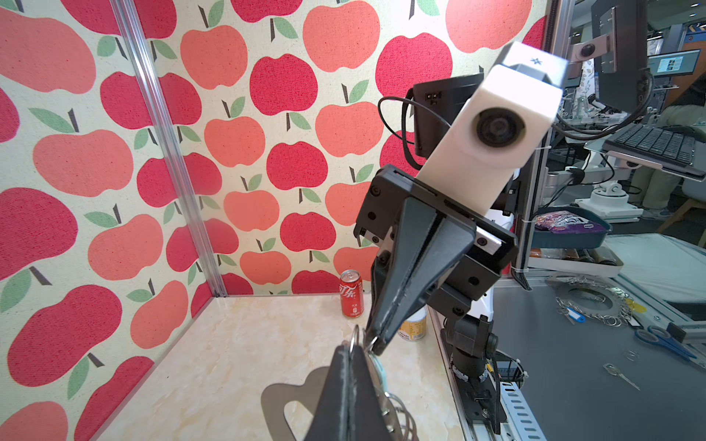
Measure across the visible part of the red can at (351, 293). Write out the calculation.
Actual size ≈ 12.8 cm
Endpoints: (349, 269), (353, 317)
Size in the image = √((353 − 349)² + (317 − 269)²) = 48 px
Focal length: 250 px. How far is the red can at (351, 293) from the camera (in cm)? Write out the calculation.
Distance = focal length × actual size / size in the image = 250 × 12.8 / 48 = 66.7 cm
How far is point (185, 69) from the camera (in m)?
0.684
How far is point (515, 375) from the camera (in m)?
0.515
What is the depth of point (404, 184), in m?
0.170
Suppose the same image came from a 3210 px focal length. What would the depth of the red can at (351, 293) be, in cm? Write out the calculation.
Distance = focal length × actual size / size in the image = 3210 × 12.8 / 48 = 856.0 cm
